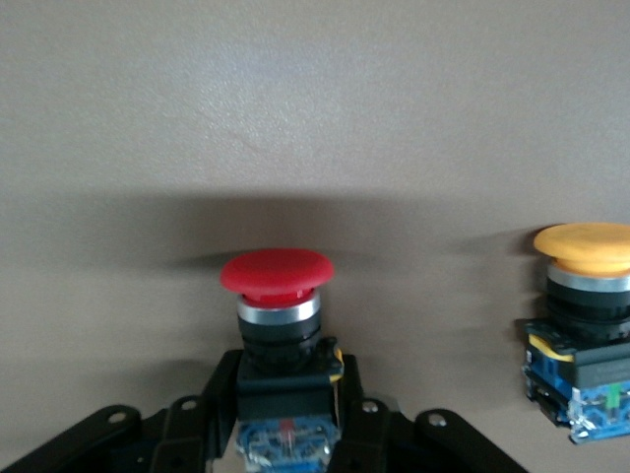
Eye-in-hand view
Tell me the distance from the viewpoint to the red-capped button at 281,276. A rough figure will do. roughly 0.12 m
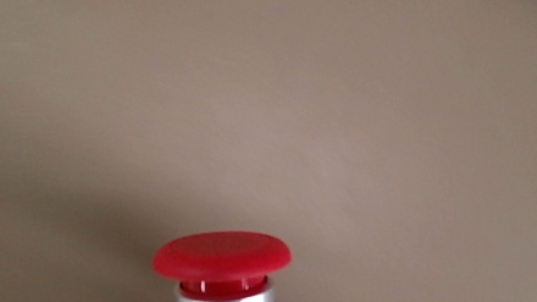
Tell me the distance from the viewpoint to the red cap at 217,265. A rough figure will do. roughly 0.13 m
